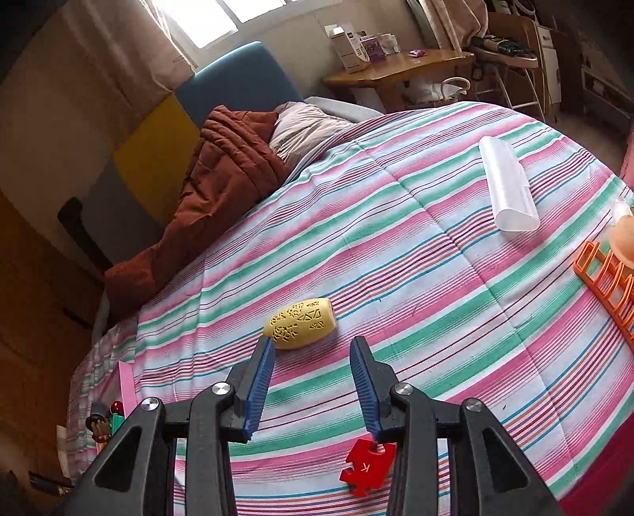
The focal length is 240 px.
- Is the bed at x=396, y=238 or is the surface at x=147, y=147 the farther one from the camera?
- the surface at x=147, y=147
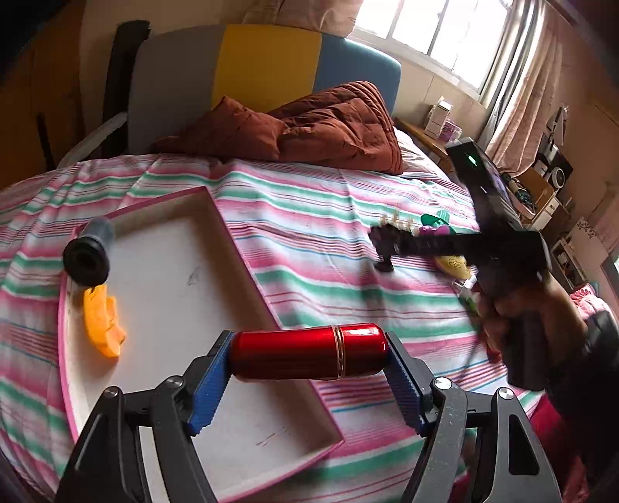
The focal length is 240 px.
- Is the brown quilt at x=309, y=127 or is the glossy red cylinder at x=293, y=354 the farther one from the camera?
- the brown quilt
